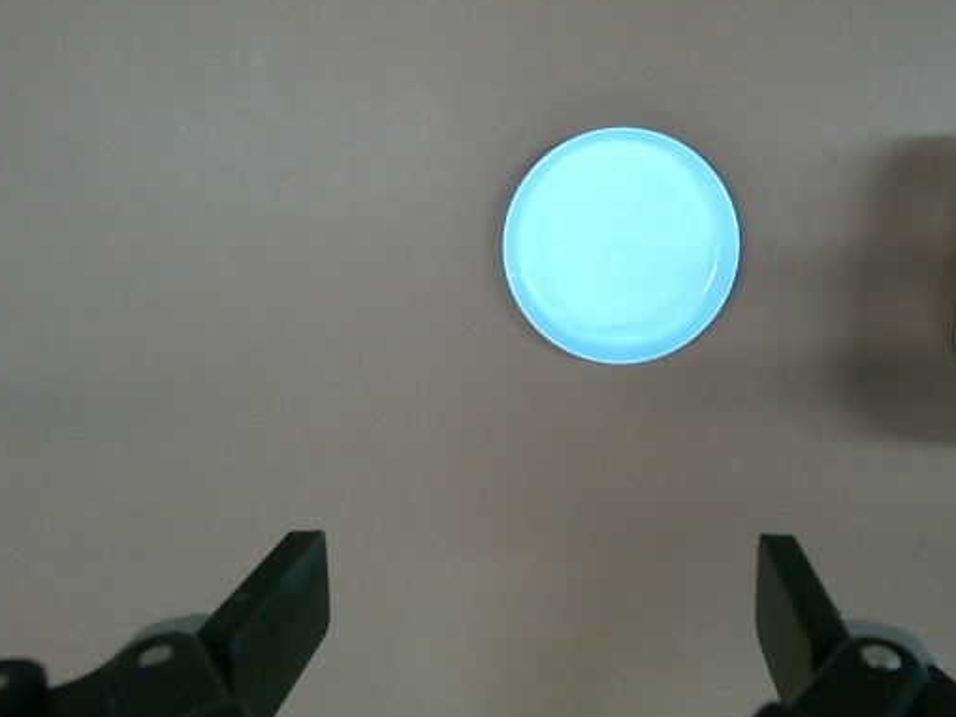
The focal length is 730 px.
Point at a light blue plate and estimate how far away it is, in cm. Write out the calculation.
Position in the image: (621, 239)
Opposite edges: (621, 128), (621, 362)
Size in the image = 362 - 128 = 234 px
Real size ≈ 18.5 cm
Depth = focal length * real size / size in the image = 730 * 18.5 / 234 = 57.7 cm
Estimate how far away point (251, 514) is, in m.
0.614
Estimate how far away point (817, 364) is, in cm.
61.1
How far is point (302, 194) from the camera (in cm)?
57.9
